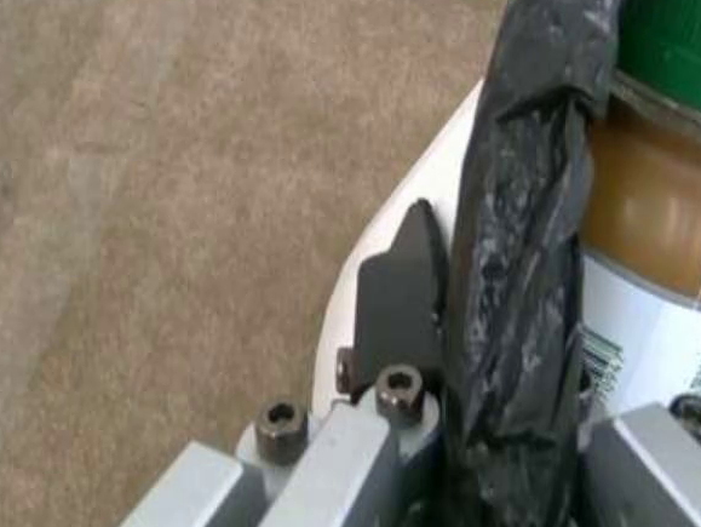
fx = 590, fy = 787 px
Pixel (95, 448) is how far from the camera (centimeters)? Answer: It's 44.0 cm away.
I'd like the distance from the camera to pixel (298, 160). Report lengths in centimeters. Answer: Pixel (298, 160) sits about 55.3 cm away.
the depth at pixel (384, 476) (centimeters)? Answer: Close to 8.5 cm.
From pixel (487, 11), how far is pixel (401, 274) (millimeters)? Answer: Straight line: 606 mm.
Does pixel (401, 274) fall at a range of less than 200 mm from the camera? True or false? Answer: True
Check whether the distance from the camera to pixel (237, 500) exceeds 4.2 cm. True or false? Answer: True
